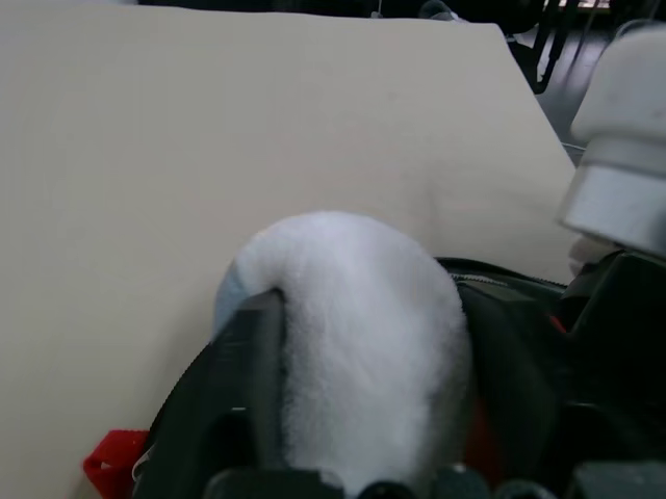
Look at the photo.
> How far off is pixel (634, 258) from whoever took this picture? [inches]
Pixel (634, 258) sits about 2.9 inches away.
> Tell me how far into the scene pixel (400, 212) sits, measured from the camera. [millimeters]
Looks like 227 millimeters.
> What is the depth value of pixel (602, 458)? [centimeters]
8.2 centimeters or so.
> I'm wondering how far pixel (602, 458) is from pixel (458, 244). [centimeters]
Approximately 13.8 centimeters.
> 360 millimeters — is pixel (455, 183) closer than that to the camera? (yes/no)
yes
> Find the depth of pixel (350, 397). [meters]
Its depth is about 0.078 meters.
